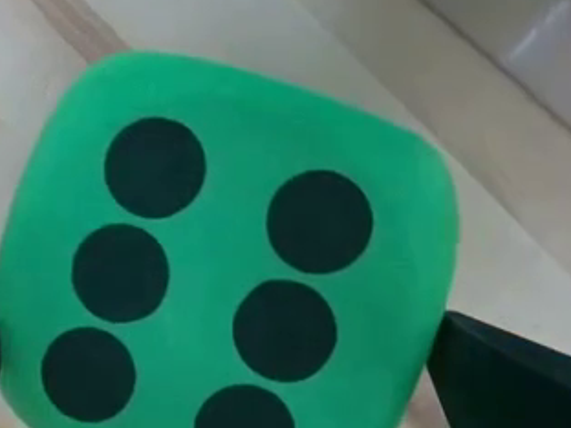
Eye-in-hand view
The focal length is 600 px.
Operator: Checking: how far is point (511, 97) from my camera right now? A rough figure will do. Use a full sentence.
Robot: The camera is separated from point (511, 97) by 185 mm.
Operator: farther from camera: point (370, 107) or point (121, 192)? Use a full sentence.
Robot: For point (370, 107) versus point (121, 192), the deeper object is point (370, 107).
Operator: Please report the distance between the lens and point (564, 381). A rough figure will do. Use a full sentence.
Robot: Point (564, 381) sits 87 mm from the camera.
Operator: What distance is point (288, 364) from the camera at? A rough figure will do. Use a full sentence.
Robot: Relative to the camera, point (288, 364) sits at a depth of 102 mm.
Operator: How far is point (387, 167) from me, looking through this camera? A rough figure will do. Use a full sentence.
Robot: The camera sees point (387, 167) at a depth of 104 mm.
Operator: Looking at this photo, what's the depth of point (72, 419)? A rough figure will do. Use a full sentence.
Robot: The photo places point (72, 419) at a depth of 98 mm.
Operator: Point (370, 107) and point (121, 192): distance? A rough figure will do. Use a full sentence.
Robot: From point (370, 107) to point (121, 192) it is 102 mm.
